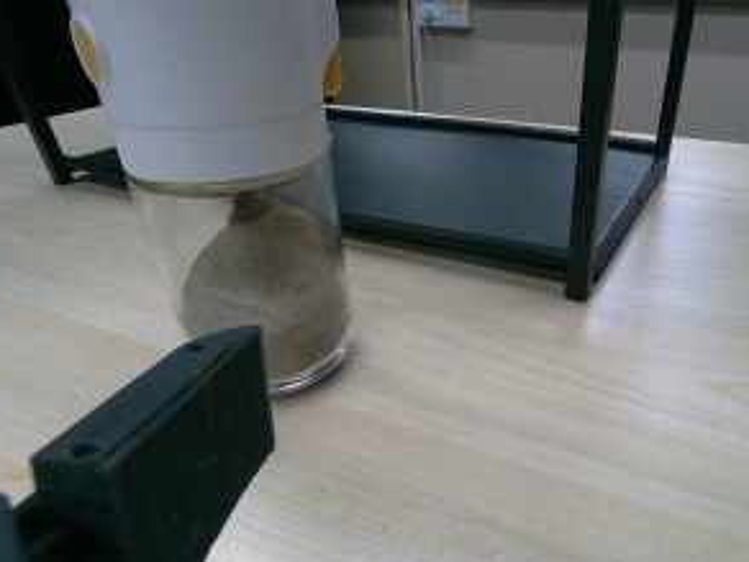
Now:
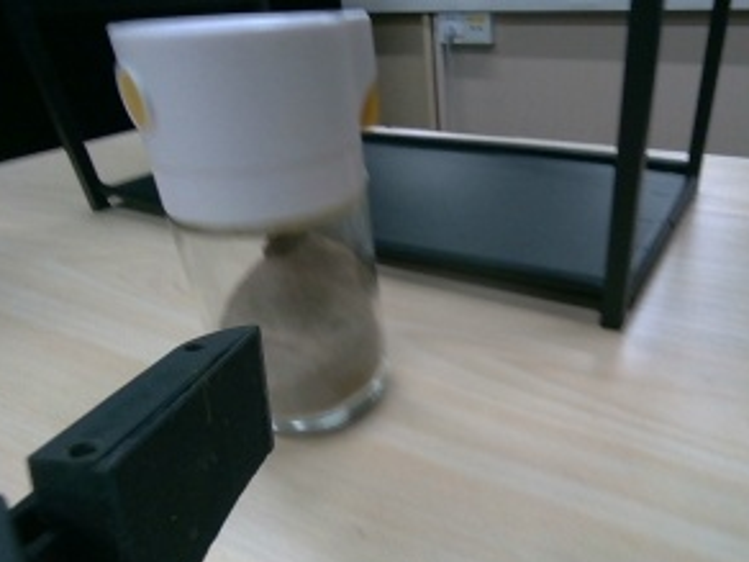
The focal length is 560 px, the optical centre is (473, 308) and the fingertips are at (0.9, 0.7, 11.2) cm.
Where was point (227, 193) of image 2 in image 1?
[186, 151]
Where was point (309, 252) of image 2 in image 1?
[273, 219]
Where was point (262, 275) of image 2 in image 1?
[226, 241]
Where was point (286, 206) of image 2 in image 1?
[247, 167]
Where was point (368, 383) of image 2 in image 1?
[334, 351]
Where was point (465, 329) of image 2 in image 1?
[431, 299]
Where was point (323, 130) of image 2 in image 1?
[282, 87]
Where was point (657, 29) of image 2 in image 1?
[619, 7]
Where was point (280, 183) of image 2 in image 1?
[241, 141]
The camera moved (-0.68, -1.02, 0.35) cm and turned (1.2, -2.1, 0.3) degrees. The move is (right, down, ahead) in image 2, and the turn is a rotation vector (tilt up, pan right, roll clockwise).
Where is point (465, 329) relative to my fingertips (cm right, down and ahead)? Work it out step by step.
Same point in image 1: (431, 299)
Lens distortion: small
With the camera's turn undone = (431, 299) rotated by (-1.2, 2.1, -0.3) degrees = (452, 311)
Shift in y = 311 - 329 = -18 px
Pixels from centre = 311 - 308 = 3 px
Depth = (focal length * move down - pixels from centre * move ahead) / shift = (560 * (-1.02) - 3 * 0.35) / (-18) = (-571.2 - 1.05) / (-18) = -572.25 / (-18) = 31.8 cm
Right of the camera = (x - centre x) * depth / focal length = (465 - 473) * 31.8 / 560 = -0.5 cm
Down from the camera = (y - centre y) * depth / focal length = (329 - 308) * 31.8 / 560 = 1.2 cm
Offset = (right, down, depth) - fingertips = (-0.5, 1.2, 31.8) - (0.9, 0.7, 11.2) = (-1.4, 0.5, 20.6) cm
Between the fingers? no
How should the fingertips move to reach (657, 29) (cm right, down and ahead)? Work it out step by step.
Same point in image 1: (619, 7)
Lens distortion: small
With the camera's turn undone = (619, 7) rotated by (-1.2, 2.1, -0.3) degrees = (638, 18)
Shift in x = 638 - 657 = -19 px
Pixels from centre = 638 - 473 = 165 px
Depth = (focal length * move right - pixels from centre * move ahead) / shift = (560 * (-0.68) - 165 * 0.35) / (-19) = (-380.8 - 57.75) / (-19) = -438.55 / (-19) = 23.1 cm
Right of the camera = (x - centre x) * depth / focal length = (657 - 473) * 23.1 / 560 = 7.6 cm
Down from the camera = (y - centre y) * depth / focal length = (29 - 308) * 23.1 / 560 = -11.5 cm
Offset = (right, down, depth) - fingertips = (7.6, -11.5, 23.1) - (0.9, 0.7, 11.2) = (6.7, -12.2, 11.9) cm
Between the fingers? no
